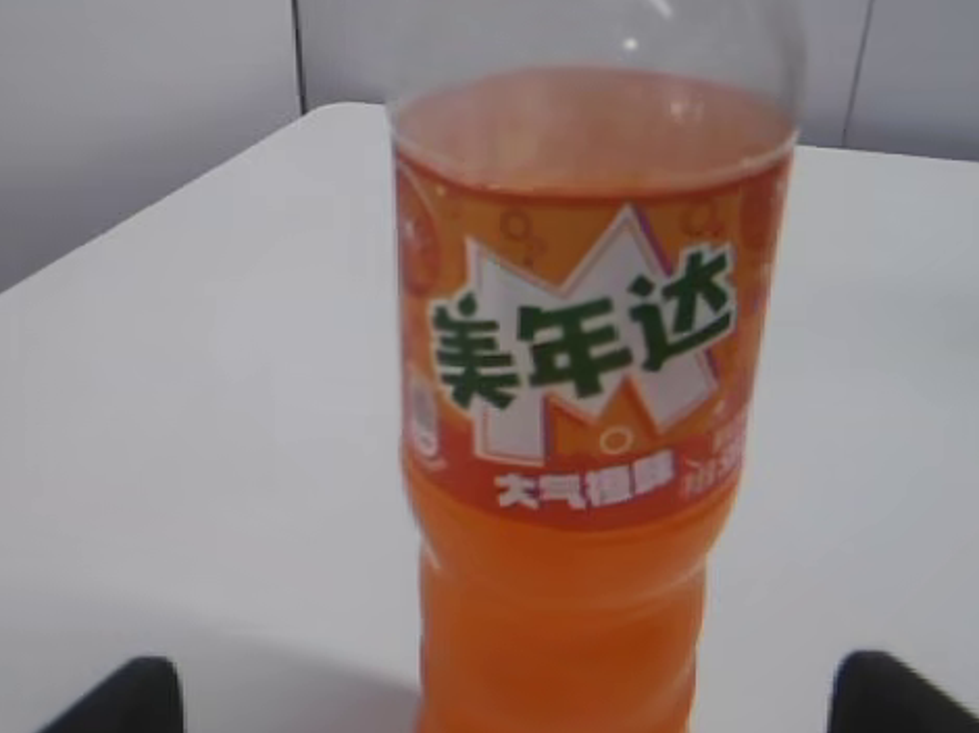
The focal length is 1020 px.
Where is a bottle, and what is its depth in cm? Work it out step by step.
Location: (578, 590)
Endpoints: (400, 450), (744, 450)
Size in pixels = 744 - 400 = 344 px
Actual size: about 5.7 cm
Depth = focal length * actual size / size in pixels = 1020 * 5.7 / 344 = 16.9 cm
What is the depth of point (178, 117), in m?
0.653
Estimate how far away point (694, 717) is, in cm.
25.3
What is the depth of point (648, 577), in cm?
16.7
